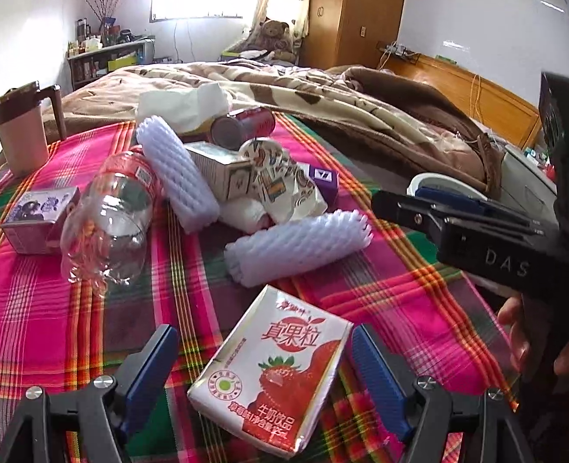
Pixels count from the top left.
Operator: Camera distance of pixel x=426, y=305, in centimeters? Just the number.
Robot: 18.7
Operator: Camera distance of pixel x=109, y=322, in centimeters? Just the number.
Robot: 13.7
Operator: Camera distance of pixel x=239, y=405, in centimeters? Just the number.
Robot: 8.8
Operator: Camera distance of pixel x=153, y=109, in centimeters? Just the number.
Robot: 30.4
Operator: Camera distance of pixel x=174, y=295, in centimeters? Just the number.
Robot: 16.2
